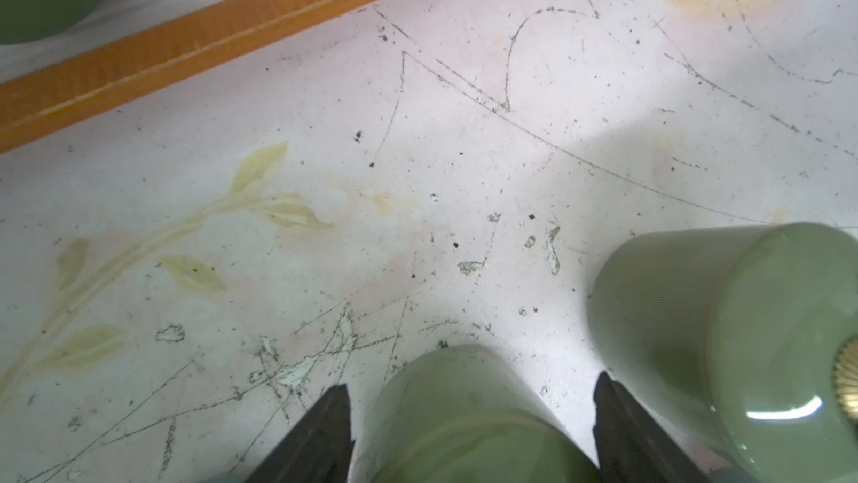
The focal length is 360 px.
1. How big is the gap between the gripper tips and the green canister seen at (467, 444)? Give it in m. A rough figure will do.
0.01 m
